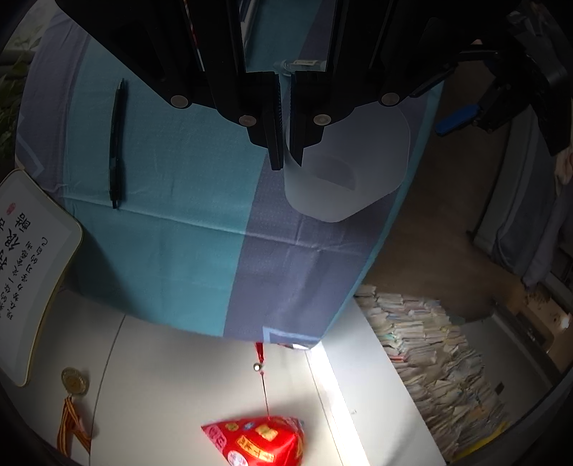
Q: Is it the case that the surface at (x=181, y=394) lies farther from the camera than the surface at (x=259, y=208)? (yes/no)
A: yes
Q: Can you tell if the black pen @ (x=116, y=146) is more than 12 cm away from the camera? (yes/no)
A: yes
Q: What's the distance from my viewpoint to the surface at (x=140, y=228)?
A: Its depth is about 21.0 cm.
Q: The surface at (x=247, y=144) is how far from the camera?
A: Close to 20.1 cm.
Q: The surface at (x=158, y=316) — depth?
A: Roughly 26.5 cm from the viewpoint.
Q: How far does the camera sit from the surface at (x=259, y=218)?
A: Somewhere near 23.4 cm.
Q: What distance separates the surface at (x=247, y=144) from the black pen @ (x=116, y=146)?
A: About 14.2 cm apart.
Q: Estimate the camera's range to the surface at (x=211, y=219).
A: 22.4 cm from the camera.
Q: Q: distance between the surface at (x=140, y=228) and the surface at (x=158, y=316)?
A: About 14.7 cm.
